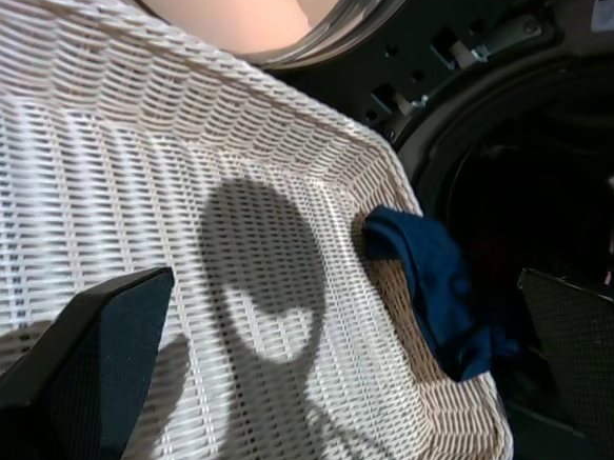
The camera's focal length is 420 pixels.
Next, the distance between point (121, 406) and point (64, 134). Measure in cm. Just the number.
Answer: 19.4
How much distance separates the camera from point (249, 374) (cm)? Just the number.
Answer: 25.7
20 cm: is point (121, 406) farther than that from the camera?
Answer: No
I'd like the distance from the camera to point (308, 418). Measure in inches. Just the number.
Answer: 11.0
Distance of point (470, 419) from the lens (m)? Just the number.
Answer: 0.372
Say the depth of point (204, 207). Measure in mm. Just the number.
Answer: 283
